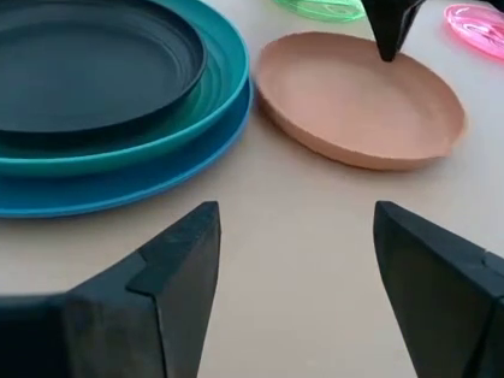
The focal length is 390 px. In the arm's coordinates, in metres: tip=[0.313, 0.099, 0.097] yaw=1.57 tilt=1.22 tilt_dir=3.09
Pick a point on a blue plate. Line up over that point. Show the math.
Blue plate: at (54, 184)
Where the gripper would land: (250, 375)
Gap right in the image: about -0.109 m
Gap up in the image: about 0.076 m
Image right, in the arm's axes = (cos(yaw), sin(yaw)) = (cos(1.57), sin(1.57)) = (0.001, 1.000)
Image up, in the arm's axes = (-sin(yaw), cos(yaw)) = (-1.000, 0.001)
Move = gap right * image right + gap up * image up = -0.109 * (0.001, 1.000) + 0.076 * (-1.000, 0.001) = (-0.076, -0.109) m
Target = tip + move = (0.313, 0.099) + (-0.076, -0.109) = (0.237, -0.010) m
Distance to move = sqrt((-0.076)^2 + (-0.109)^2) = 0.133 m
Lined up before moving (within 0.02 m)? 0.133 >= 0.02, so no
